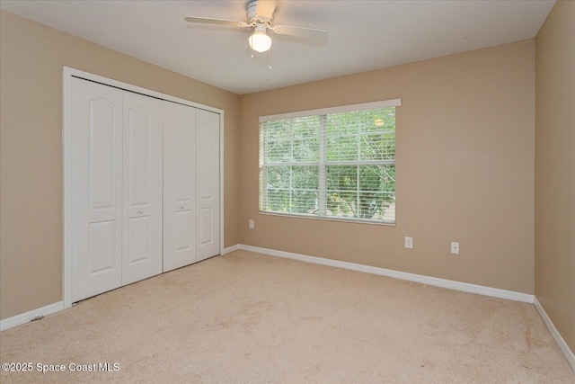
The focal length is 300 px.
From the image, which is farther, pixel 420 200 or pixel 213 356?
pixel 420 200

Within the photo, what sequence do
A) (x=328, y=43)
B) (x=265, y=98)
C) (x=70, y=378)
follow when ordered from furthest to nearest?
(x=265, y=98) > (x=328, y=43) > (x=70, y=378)

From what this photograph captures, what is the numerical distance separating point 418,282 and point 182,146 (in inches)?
128

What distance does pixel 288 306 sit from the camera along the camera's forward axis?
8.90 ft

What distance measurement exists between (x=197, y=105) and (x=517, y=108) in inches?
142

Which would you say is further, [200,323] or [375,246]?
[375,246]

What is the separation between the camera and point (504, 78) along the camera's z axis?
9.36 ft

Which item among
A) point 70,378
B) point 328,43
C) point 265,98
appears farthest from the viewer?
point 265,98

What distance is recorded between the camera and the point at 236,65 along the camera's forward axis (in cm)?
341

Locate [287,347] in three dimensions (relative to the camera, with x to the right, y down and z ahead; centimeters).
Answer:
(0, 108, 206)

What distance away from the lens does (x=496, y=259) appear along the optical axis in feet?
9.62

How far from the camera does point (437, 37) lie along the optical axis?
2719 mm

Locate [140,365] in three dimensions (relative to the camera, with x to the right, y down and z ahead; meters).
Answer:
(-0.92, 1.09, 1.87)

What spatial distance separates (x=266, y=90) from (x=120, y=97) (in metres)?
2.02

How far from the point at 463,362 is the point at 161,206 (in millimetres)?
3257

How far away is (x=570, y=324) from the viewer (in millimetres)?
1895

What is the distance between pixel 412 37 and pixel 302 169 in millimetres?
2093

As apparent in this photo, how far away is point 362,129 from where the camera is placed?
3701 millimetres

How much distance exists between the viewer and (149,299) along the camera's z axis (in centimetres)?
287

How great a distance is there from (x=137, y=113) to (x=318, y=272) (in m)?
2.78

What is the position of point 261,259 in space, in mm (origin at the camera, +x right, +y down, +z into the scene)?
(-365, 960, 4230)

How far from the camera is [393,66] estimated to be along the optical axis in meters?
3.43

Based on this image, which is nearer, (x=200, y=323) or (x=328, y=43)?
(x=200, y=323)
